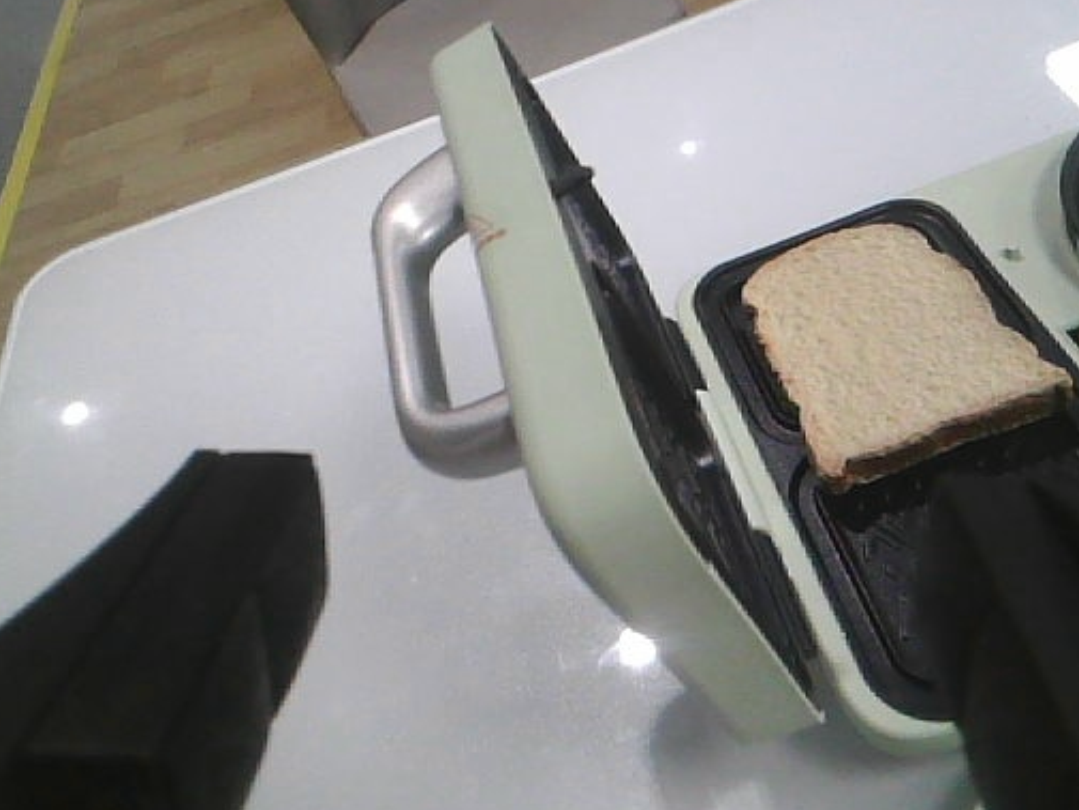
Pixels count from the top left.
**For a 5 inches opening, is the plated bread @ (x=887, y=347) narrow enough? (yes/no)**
yes

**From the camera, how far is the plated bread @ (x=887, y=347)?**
around 459 millimetres

